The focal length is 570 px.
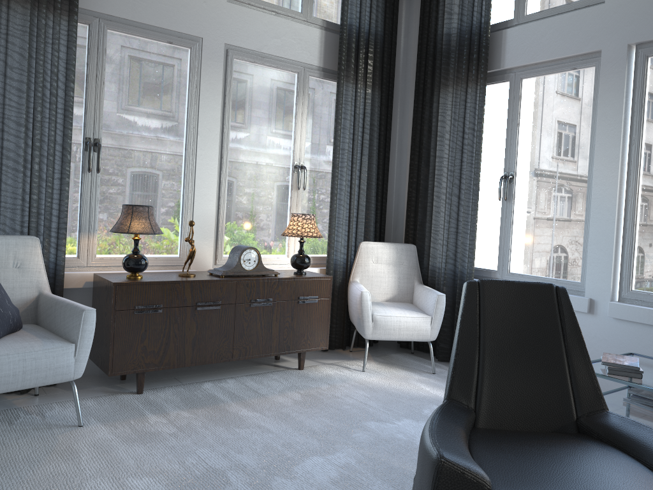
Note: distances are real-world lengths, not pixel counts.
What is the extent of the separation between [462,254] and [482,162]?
2.25 ft

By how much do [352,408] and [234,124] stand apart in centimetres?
197

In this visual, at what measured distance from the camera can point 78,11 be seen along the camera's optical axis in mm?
3037

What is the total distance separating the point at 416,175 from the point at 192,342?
216 cm

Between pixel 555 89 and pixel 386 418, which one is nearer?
pixel 386 418

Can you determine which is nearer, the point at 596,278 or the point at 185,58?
the point at 596,278

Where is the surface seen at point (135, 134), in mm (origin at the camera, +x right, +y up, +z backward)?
(-1148, 529, -3397)

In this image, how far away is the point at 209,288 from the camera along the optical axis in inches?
125

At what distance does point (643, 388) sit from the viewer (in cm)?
224

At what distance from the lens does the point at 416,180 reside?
14.3 ft

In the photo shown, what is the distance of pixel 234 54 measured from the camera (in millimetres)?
3731

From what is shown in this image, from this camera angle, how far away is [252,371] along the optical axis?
11.7ft

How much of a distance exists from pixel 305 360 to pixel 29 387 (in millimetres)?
1873

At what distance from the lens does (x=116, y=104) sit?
332 centimetres

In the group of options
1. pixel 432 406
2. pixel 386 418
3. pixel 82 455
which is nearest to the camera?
pixel 82 455

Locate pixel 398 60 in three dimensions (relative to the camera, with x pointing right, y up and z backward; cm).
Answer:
(58, 132, -461)

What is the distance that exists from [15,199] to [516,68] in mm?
3191

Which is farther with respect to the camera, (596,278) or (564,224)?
(564,224)

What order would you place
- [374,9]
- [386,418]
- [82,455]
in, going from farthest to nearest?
1. [374,9]
2. [386,418]
3. [82,455]

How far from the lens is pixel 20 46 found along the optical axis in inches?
113

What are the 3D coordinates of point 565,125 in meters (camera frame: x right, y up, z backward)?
(1.52, 0.62, -3.59)

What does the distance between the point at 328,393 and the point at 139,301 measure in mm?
1158

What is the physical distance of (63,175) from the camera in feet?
9.92
